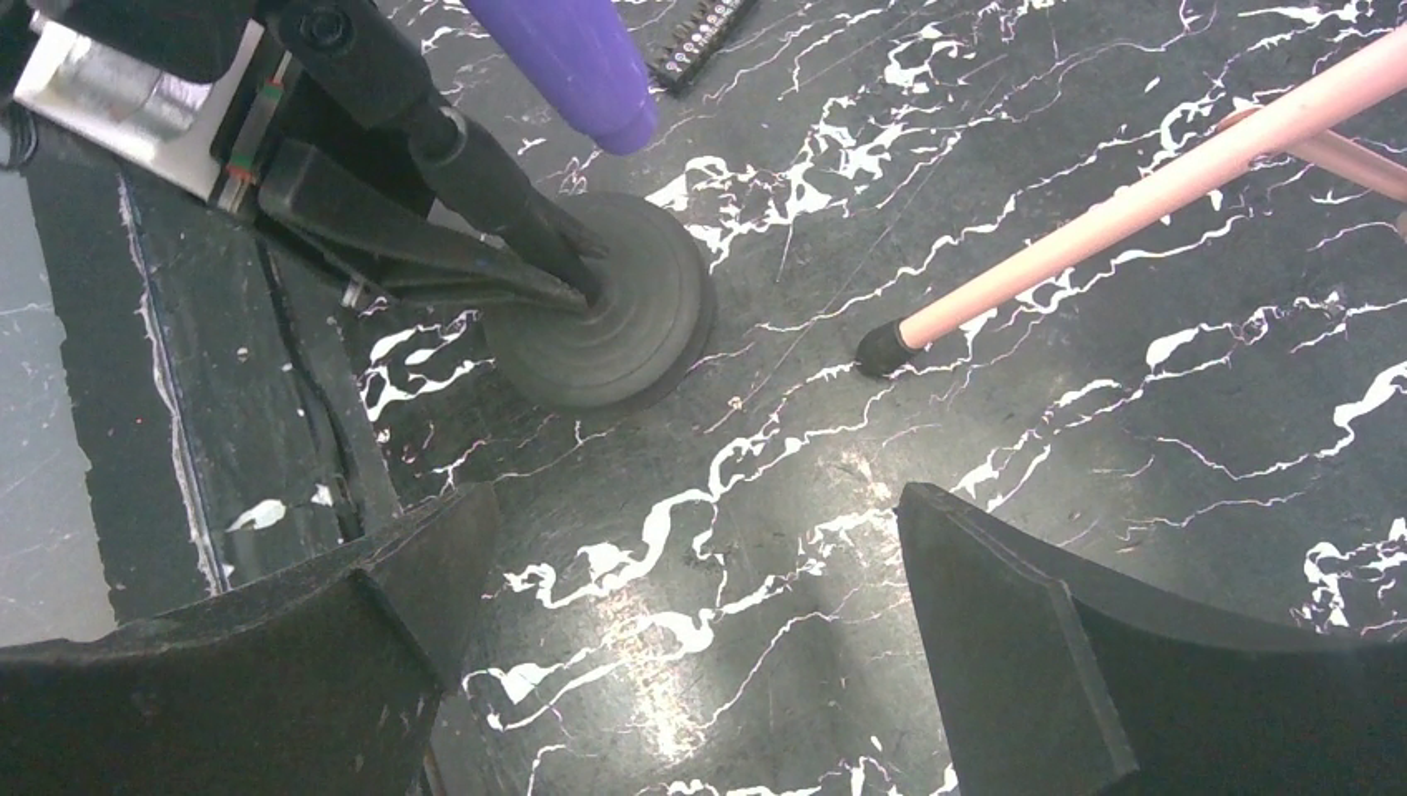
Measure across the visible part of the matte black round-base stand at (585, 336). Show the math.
Actual span ≈ 10.4 cm
Edge pixels: (535, 401), (676, 221)
Span in pixels = √((676 − 535)² + (401 − 221)²) = 229 px
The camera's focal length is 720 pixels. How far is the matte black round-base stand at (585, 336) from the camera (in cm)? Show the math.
Distance from the camera = focal length × actual span / span in pixels = 720 × 10.4 / 229 = 32.7 cm
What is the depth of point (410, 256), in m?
0.24
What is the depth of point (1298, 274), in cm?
30.8
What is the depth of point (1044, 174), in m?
0.34
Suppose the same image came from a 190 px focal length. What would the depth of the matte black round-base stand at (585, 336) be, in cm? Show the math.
Distance from the camera = focal length × actual span / span in pixels = 190 × 10.4 / 229 = 8.6 cm
